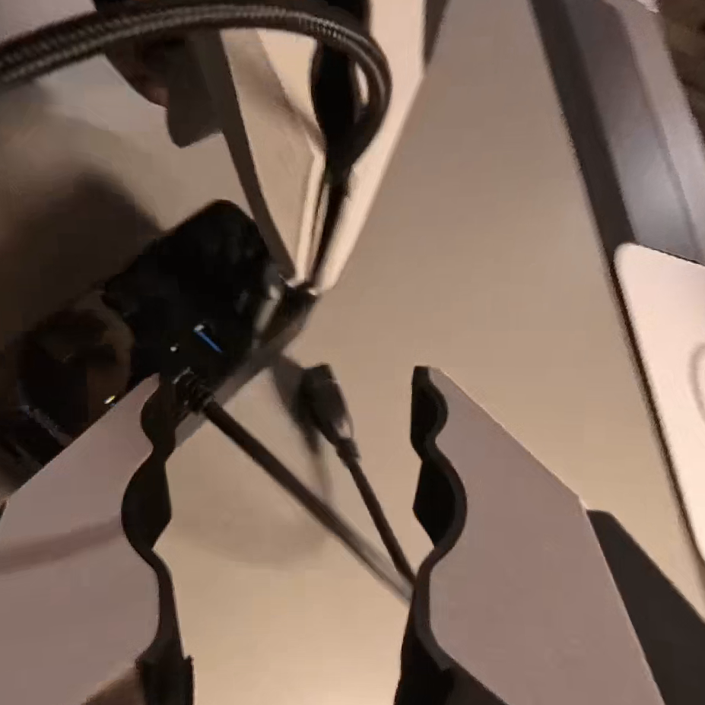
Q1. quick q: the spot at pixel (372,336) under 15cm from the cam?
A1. no

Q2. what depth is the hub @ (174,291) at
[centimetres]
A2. It's 18.9cm away.

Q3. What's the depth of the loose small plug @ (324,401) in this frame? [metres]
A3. Maybe 0.243m.

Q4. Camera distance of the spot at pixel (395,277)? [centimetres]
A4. It's roughly 31.3cm from the lens.

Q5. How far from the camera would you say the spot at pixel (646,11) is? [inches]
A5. 25.6in, roughly.

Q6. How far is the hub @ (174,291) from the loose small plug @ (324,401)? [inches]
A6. Around 3.1in, point to point.

